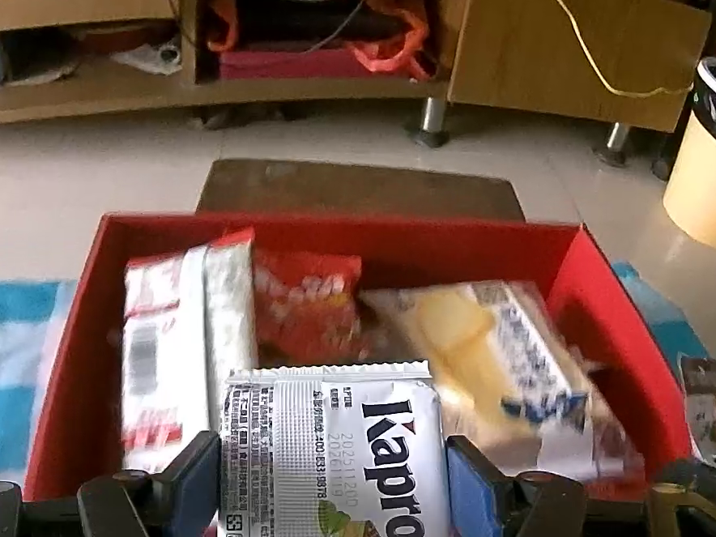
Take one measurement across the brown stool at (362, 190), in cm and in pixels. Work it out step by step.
Actual size ≈ 27.3 cm
Edge pixels: (204, 185), (516, 196)
Size in pixels = √((516 − 204)² + (196 − 185)²) = 312 px
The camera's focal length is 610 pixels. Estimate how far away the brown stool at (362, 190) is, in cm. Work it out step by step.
Distance = focal length × actual size / size in pixels = 610 × 27.3 / 312 = 53.4 cm
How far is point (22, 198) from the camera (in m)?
0.857
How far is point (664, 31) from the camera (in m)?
0.799
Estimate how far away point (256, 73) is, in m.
0.884
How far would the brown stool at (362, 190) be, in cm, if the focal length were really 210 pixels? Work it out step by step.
Distance = focal length × actual size / size in pixels = 210 × 27.3 / 312 = 18.4 cm
